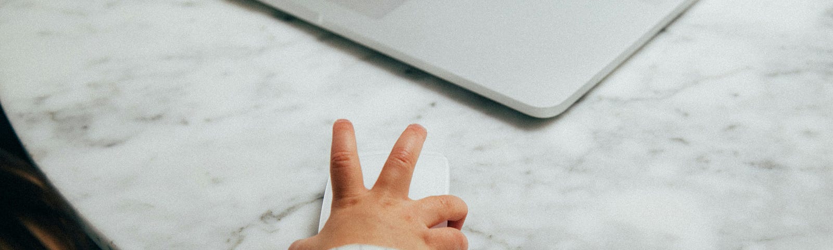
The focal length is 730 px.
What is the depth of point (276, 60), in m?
0.44
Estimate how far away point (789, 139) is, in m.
0.36
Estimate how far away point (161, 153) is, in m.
0.38
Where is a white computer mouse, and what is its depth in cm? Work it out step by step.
Pixel: (420, 180)
Endpoints: (325, 191), (448, 170)
Span in the image = √((448 − 325)² + (191 − 170)²) = 125 px
Physical span ≈ 5.8 cm
Depth = focal length × physical span / span in the image = 730 × 5.8 / 125 = 33.9 cm
